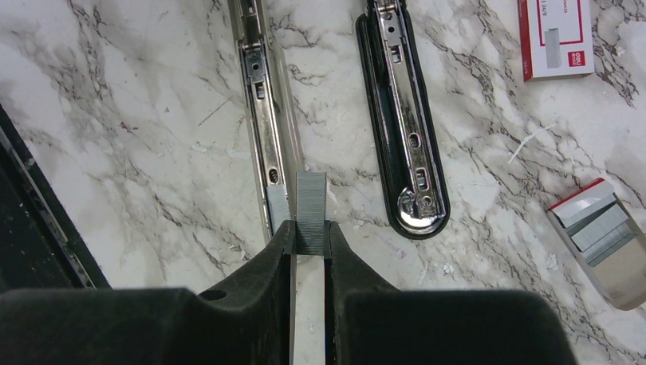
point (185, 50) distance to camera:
25 cm
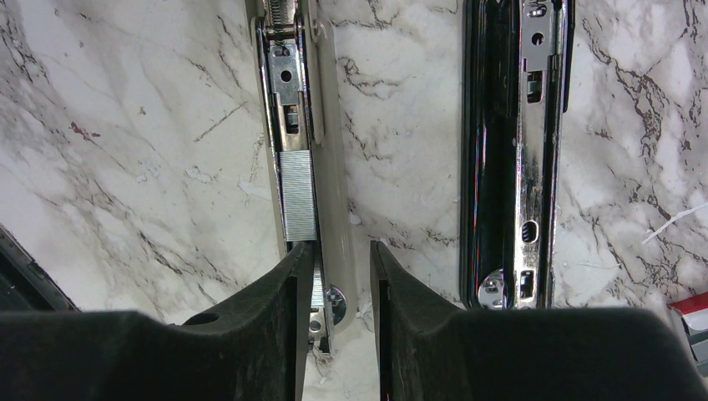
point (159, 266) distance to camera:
19 cm
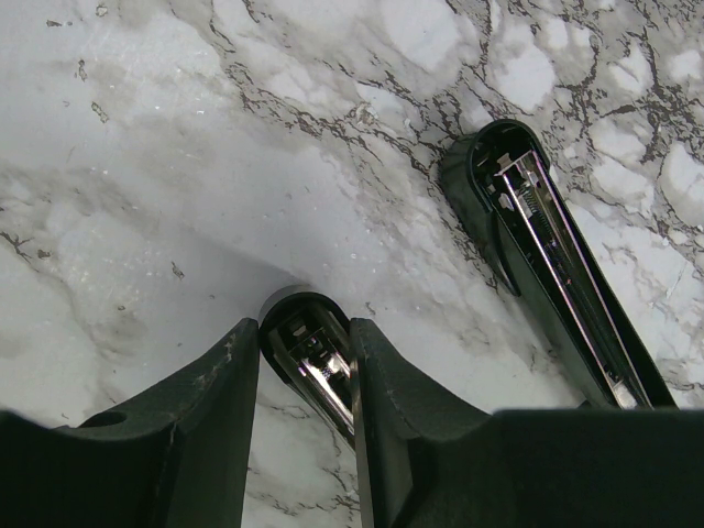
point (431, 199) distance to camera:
17 cm
